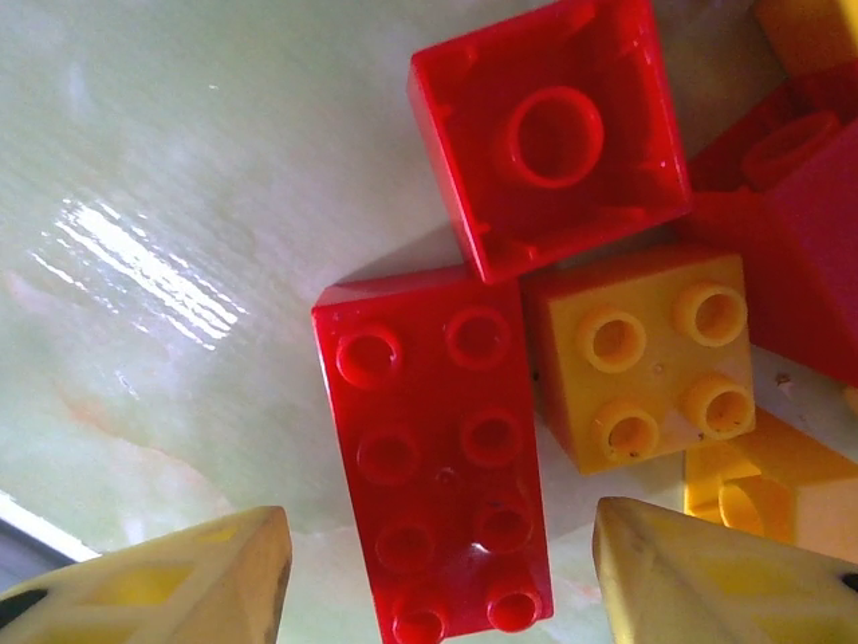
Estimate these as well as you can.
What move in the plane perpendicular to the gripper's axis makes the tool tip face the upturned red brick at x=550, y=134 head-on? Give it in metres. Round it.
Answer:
0.02 m to the right and 0.07 m up
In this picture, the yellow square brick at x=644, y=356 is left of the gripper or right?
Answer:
right
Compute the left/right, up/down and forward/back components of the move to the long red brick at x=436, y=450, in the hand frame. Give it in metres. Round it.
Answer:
0.00 m to the left, 0.02 m up and 0.00 m back
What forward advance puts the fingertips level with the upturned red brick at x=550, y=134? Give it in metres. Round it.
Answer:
about 0.01 m
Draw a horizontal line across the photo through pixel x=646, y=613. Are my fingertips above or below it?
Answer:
above
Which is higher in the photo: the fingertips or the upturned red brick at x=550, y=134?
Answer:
the upturned red brick at x=550, y=134
